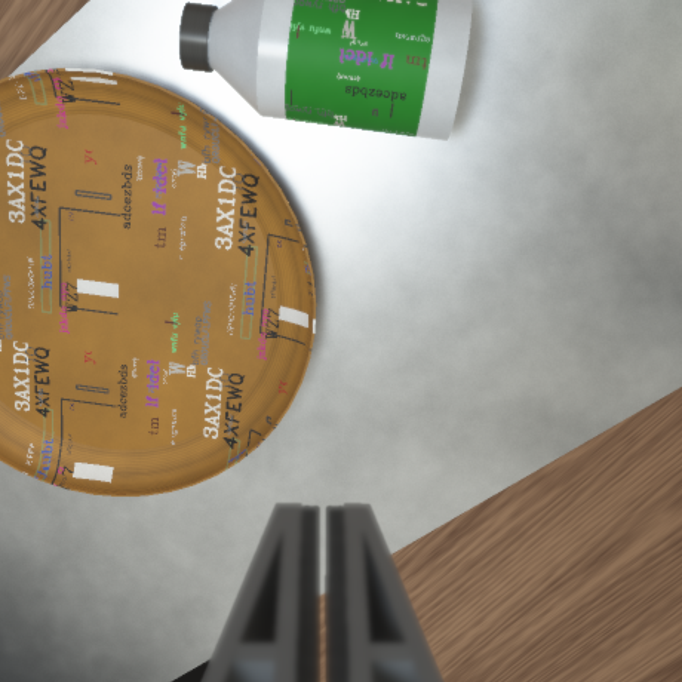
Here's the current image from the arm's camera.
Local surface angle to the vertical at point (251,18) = 47°
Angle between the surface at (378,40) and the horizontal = 16°
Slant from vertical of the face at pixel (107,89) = 61°
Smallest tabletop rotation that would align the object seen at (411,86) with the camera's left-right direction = 7°
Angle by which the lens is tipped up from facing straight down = 20°
